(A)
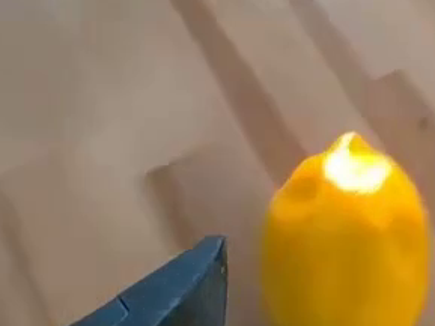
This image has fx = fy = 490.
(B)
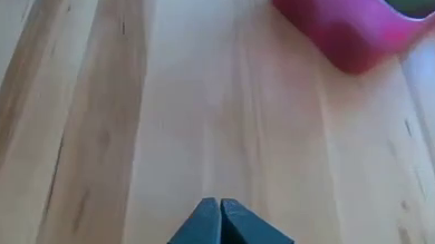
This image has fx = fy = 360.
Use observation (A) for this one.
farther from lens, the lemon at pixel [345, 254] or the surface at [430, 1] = surface at [430, 1]
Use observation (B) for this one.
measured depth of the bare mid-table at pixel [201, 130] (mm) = 242
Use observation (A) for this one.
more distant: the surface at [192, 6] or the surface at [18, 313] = surface at [192, 6]
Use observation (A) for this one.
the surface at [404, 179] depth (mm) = 140
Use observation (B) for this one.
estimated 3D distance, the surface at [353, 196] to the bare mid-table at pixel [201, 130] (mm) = 112
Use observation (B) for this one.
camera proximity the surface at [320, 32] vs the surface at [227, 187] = surface at [227, 187]
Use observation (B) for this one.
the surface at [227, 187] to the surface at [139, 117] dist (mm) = 72
